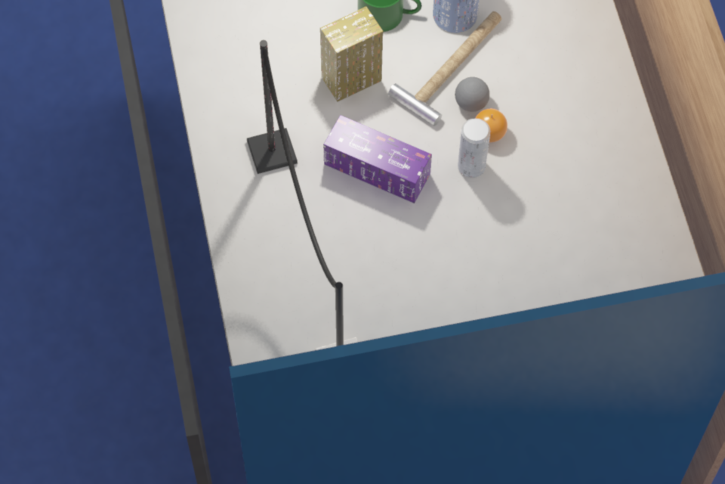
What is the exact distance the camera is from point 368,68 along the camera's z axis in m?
3.411

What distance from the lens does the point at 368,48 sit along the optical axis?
10.986ft

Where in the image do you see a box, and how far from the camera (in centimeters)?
[377,159], 331.0 centimeters

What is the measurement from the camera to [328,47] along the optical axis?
10.951 feet

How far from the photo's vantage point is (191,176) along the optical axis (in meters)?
4.385

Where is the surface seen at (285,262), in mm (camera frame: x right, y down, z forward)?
(-140, 37, 3297)

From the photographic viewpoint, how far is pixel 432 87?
135.56 inches

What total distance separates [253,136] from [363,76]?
0.239 metres

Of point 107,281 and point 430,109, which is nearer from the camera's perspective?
point 430,109

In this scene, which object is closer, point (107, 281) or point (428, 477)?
point (428, 477)

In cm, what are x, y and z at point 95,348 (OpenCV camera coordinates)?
(-61.9, 24.6, 417.4)

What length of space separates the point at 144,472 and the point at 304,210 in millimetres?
1135

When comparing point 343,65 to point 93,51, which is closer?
point 343,65

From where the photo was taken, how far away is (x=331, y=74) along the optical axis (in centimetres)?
340.0

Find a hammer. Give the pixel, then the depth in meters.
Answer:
(442,73), 3.456 meters

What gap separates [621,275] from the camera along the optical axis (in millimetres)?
3288

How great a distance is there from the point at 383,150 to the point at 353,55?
0.188 meters

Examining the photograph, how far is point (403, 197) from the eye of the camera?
3354mm

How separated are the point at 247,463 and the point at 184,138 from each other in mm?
1453
